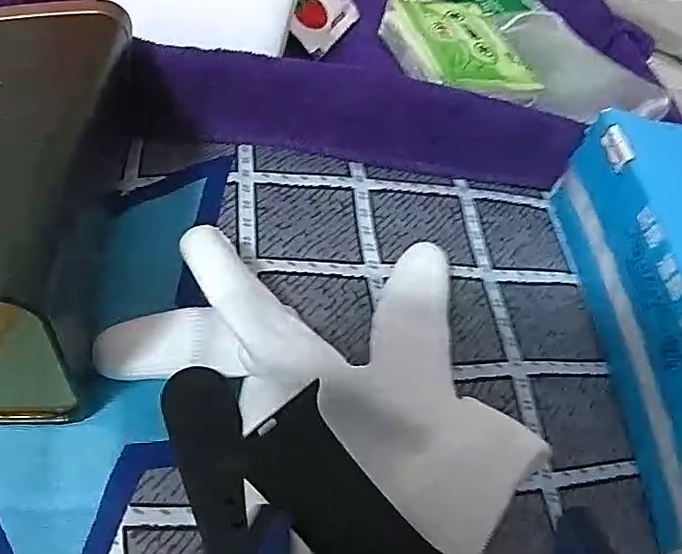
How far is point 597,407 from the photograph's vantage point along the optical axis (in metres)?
0.185

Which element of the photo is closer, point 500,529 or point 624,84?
point 500,529

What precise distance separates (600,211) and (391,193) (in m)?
0.079

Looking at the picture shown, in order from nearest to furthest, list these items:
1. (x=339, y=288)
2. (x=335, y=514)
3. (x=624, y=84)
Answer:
(x=335, y=514) < (x=339, y=288) < (x=624, y=84)

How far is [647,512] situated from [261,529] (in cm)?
13.3

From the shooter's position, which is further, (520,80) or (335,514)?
(520,80)

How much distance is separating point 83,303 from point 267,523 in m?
0.078

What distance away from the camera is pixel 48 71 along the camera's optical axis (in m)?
0.144

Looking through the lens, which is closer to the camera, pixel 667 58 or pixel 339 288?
pixel 339 288

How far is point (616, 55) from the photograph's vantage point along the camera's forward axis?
312 mm

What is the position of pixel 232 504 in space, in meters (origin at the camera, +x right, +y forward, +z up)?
(-0.027, 0.132, -0.053)

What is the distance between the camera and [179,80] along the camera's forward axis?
7.83 inches

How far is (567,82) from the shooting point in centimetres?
28.8

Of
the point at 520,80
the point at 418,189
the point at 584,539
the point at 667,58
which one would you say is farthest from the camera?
the point at 667,58

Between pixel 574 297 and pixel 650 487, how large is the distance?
0.263ft

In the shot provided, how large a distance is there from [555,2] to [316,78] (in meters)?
0.239

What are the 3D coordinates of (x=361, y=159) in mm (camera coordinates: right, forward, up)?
(7, 229, 46)

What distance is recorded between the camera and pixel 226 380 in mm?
155

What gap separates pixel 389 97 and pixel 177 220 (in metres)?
0.087

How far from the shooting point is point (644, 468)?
167mm

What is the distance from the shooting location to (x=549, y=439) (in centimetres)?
17.3

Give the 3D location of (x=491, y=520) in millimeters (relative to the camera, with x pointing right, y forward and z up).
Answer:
(34, 125, -56)

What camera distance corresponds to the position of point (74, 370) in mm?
135
